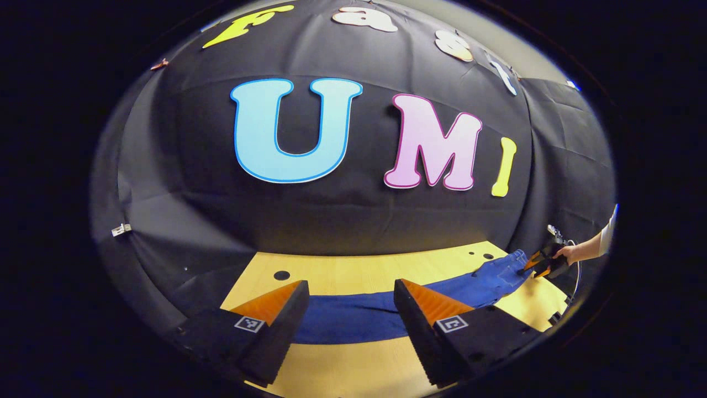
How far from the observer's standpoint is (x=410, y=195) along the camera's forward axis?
0.50 m

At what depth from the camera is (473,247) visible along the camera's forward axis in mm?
673

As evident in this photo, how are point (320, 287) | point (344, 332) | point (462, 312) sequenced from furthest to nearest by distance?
point (320, 287), point (344, 332), point (462, 312)

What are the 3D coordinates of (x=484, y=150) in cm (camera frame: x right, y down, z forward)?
(47.7, -21.3, 48.4)

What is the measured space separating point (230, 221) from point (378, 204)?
454 mm

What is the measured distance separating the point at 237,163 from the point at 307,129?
0.21 m

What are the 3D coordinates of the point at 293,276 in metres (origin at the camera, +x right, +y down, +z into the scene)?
(-0.180, 0.252, 0.470)

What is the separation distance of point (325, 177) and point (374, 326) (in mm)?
436

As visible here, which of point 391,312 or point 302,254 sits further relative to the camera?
point 302,254

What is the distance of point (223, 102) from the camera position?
301 millimetres

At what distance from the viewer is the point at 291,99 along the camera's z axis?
1.107 ft

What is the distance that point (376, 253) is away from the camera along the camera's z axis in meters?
0.59

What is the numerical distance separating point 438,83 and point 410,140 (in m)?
0.26

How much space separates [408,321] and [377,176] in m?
0.41

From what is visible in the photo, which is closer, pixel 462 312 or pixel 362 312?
pixel 462 312

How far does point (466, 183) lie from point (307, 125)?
1.737 feet

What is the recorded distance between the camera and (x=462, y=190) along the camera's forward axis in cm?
52.0

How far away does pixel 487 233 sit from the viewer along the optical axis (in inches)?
26.33

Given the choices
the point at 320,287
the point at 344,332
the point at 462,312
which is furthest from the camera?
the point at 320,287

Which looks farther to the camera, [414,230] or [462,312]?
[414,230]

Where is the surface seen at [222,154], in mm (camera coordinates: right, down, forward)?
(-344, -144, 359)

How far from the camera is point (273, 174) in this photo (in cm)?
39.9

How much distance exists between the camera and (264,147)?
0.36m
